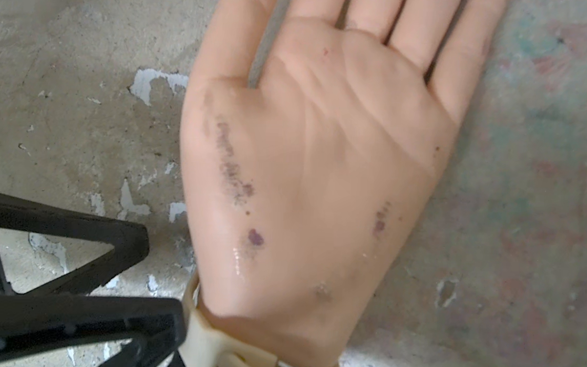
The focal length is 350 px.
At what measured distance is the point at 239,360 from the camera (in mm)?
101

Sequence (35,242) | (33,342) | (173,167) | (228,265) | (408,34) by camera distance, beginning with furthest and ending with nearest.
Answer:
(35,242), (173,167), (408,34), (228,265), (33,342)

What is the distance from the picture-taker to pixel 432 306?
5.36 inches

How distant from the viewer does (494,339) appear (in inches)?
5.16

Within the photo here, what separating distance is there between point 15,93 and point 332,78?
7.80 inches

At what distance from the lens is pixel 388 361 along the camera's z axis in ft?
0.46

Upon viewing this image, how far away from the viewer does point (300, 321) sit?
11.1 cm

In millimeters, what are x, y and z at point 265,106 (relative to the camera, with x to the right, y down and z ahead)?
(-10, -23, 113)

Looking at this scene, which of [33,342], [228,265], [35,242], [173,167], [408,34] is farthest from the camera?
[35,242]

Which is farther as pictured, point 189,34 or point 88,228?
point 189,34

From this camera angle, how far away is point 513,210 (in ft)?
0.43

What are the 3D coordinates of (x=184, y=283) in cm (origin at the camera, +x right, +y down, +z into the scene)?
(-5.2, 4.4, 16.2)

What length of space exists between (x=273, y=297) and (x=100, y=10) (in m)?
0.17

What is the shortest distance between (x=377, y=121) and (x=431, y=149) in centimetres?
2.0

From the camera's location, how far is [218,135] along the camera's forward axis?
0.11 m

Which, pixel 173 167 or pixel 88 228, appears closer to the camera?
pixel 88 228

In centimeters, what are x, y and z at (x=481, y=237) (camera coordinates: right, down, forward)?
(6.4, 1.8, 13.3)

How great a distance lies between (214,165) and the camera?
0.347 ft

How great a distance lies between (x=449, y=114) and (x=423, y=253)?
4.7 cm

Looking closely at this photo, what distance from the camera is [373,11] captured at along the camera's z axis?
126mm

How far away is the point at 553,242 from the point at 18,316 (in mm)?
158

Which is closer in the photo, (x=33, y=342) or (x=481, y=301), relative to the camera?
(x=33, y=342)

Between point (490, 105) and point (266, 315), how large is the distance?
10.2cm
